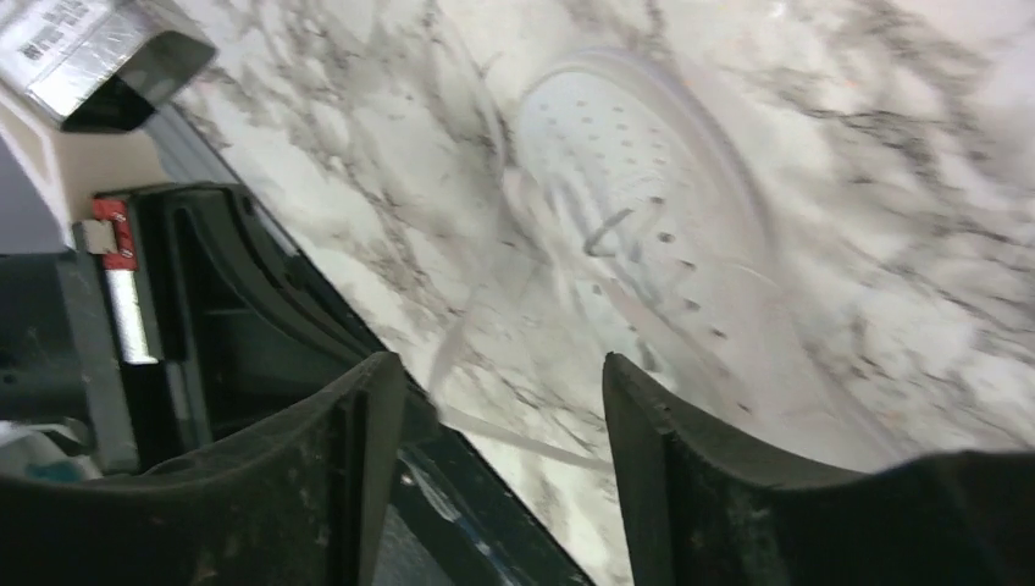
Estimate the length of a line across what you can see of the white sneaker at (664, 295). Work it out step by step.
Physical size: about 10.5 cm
Edges: (598, 333), (773, 236)
Apparent size = sqrt((773 - 598)^2 + (333 - 236)^2) = 200 px
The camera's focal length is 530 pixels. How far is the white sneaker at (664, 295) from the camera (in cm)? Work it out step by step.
Distance from the camera = focal length * physical size / apparent size = 530 * 10.5 / 200 = 27.8 cm
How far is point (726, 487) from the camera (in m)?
0.061
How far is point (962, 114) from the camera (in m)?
0.193
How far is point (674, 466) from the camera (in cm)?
8.2
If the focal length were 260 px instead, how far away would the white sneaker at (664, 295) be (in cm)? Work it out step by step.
Distance from the camera = focal length * physical size / apparent size = 260 * 10.5 / 200 = 13.7 cm
